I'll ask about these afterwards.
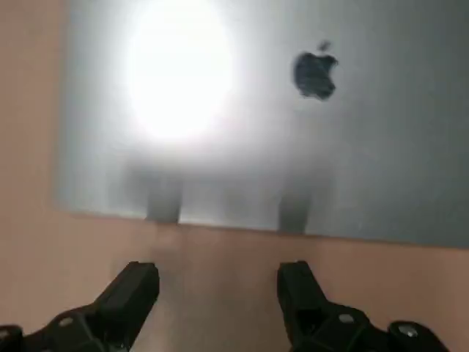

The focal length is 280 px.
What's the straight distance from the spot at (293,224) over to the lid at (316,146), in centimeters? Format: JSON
{"value_cm": 5.4}
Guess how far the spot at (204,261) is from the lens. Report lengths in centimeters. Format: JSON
{"value_cm": 18.7}
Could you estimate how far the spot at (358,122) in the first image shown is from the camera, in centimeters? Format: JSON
{"value_cm": 18.8}
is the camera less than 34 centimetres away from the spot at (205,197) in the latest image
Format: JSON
{"value": true}
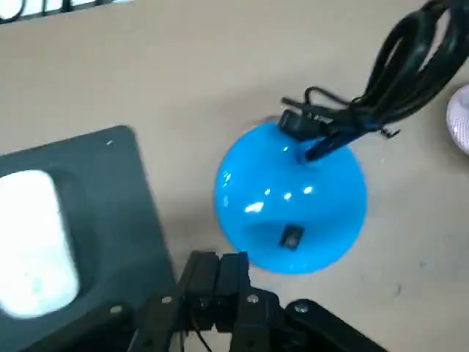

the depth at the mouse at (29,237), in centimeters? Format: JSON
{"value_cm": 20.8}
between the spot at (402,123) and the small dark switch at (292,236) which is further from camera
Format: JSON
{"value": "spot at (402,123)"}
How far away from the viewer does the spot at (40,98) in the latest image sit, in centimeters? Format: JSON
{"value_cm": 24.5}
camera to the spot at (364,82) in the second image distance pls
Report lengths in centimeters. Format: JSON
{"value_cm": 28.1}
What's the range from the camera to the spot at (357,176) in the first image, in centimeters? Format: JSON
{"value_cm": 19.1}
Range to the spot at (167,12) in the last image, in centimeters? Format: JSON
{"value_cm": 26.8}
